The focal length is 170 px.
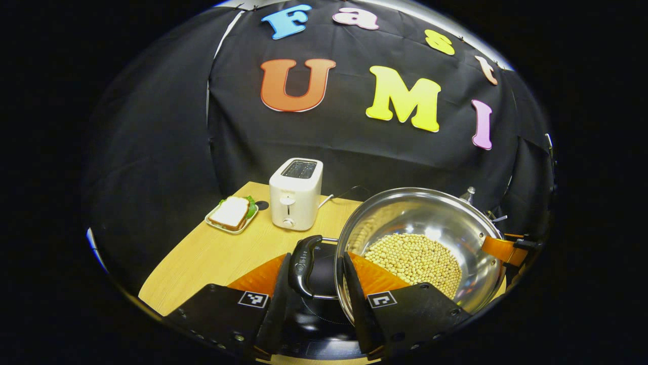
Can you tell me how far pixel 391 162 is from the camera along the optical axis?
632 millimetres

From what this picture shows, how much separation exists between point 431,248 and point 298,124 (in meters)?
0.62

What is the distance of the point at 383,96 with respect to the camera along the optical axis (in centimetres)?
52.1

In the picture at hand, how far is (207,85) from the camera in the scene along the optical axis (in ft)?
1.48

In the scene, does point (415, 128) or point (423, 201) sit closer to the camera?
point (423, 201)

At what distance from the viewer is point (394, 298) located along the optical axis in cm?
5.8

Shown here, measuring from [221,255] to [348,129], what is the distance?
25.15 inches

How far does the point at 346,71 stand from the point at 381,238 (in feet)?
2.17

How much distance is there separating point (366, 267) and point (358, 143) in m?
0.59

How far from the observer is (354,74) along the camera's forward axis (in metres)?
0.49

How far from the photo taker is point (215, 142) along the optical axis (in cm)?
59.5

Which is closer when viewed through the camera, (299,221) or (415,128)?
(299,221)

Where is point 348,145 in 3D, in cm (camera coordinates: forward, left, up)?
(63.1, -10.2, 18.2)

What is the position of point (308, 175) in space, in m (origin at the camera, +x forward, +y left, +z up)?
(0.422, 0.038, 0.029)

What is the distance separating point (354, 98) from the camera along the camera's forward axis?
546mm

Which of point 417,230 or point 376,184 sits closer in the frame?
point 417,230

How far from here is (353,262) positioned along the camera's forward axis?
4.64 inches
